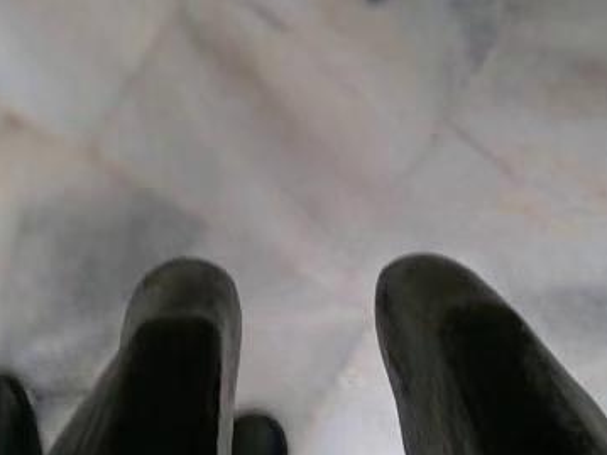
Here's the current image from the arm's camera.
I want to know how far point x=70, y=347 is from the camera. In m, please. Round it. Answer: 0.66m
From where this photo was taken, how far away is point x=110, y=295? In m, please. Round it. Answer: 0.66m
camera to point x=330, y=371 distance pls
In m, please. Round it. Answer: 0.64m
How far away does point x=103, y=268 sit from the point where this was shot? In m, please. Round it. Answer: 0.67m
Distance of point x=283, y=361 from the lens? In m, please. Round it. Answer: 0.65m
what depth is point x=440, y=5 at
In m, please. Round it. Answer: 0.67m
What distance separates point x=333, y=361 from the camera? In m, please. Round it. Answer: 0.64m
